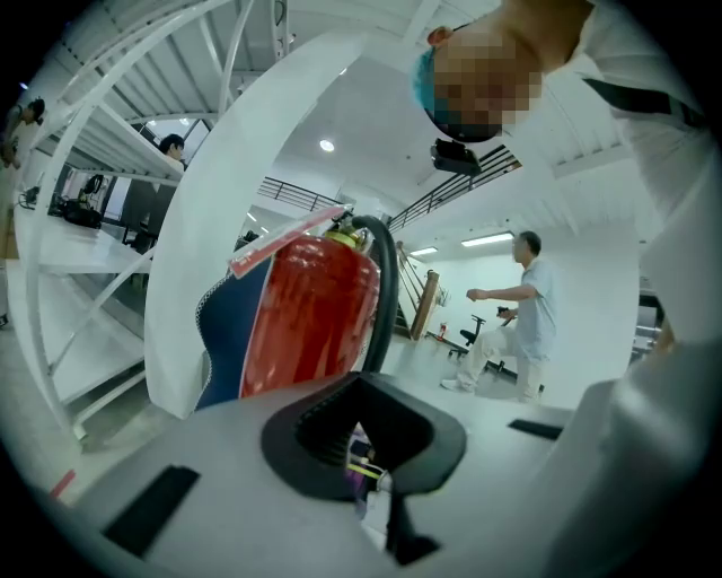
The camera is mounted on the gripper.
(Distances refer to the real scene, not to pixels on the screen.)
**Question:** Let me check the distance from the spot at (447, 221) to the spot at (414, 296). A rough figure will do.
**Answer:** 5 ft

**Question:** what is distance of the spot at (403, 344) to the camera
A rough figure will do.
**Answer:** 8 ft

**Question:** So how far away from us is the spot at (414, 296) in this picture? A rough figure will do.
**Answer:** 11 ft

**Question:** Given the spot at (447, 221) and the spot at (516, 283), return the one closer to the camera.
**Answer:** The spot at (516, 283)

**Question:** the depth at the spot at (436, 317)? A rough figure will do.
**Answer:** 13 ft

